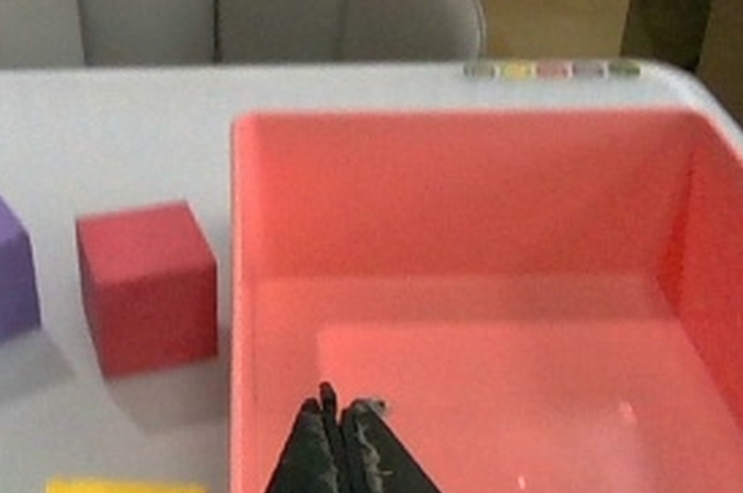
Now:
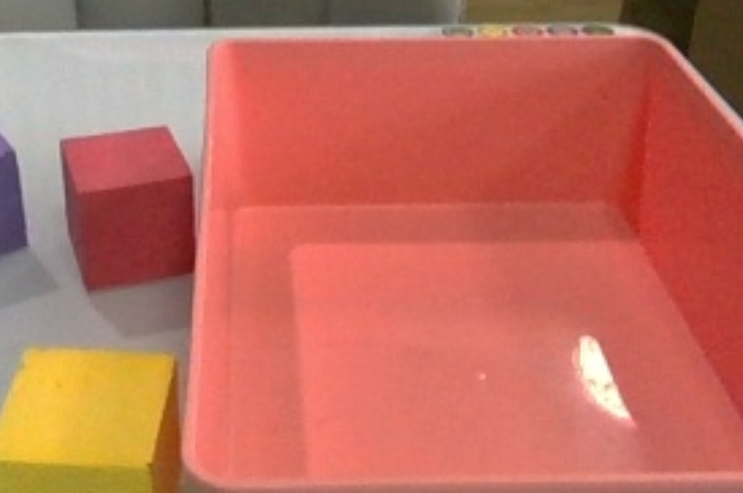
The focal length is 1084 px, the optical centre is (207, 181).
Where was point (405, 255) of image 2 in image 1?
[436, 337]
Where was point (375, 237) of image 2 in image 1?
[404, 314]
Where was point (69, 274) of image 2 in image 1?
[85, 360]
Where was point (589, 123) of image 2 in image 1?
[628, 195]
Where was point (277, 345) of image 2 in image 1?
hidden
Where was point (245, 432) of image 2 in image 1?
out of view
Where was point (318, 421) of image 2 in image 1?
out of view
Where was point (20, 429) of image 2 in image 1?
out of view
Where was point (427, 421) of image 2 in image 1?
out of view
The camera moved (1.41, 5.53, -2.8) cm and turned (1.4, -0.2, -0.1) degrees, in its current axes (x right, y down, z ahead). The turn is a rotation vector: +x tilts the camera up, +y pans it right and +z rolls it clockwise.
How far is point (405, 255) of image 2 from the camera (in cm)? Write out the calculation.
Same point in image 1: (436, 337)
Lens distortion: small
With the camera's turn undone = (436, 337) rotated by (-1.4, 0.2, 0.1) degrees = (441, 365)
Disparity in y = 365 - 255 = 110 px
Pixels from centre = 365 - 181 = 184 px
Depth = (focal length * move down - pixels from centre * move ahead) / disparity = (1084 * 5.53 - 184 * (-2.8)) / 110 = (5994.52 - (-515.2)) / 110 = 6509.72 / 110 = 59.2 cm
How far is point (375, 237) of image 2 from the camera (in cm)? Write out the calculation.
Same point in image 1: (404, 314)
Lens distortion: small
With the camera's turn undone = (404, 314) rotated by (-1.4, 0.2, 0.1) degrees = (408, 341)
Disparity in y = 341 - 237 = 104 px
Pixels from centre = 341 - 181 = 160 px
Depth = (focal length * move down - pixels from centre * move ahead) / disparity = (1084 * 5.53 - 160 * (-2.8)) / 104 = (5994.52 - (-448)) / 104 = 6442.52 / 104 = 61.9 cm
